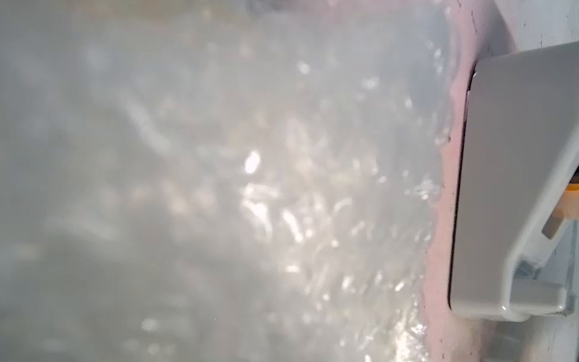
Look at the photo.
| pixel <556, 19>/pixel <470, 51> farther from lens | pixel <556, 19> |
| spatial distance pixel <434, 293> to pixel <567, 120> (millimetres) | 86 |
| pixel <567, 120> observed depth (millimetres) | 165 |
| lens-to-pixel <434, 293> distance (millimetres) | 165 |
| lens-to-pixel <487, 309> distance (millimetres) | 166 |
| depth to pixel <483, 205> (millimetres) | 175 |
